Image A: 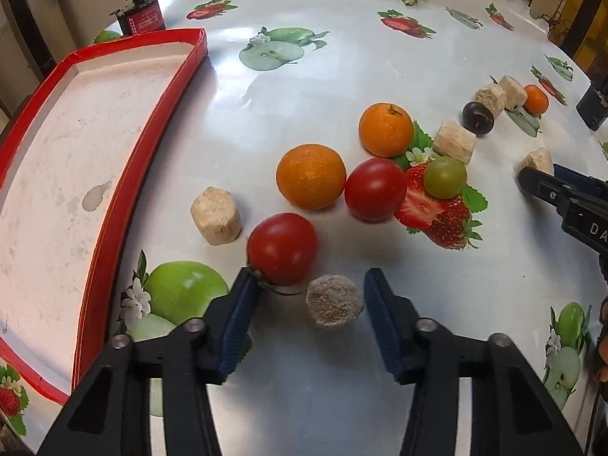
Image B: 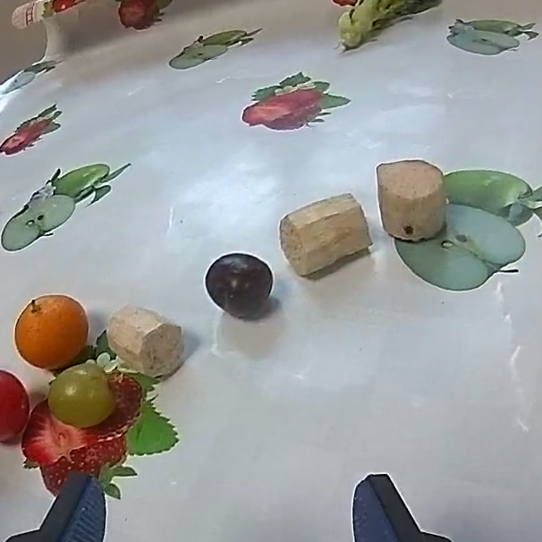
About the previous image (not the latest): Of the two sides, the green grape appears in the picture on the right.
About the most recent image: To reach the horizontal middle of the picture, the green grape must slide right.
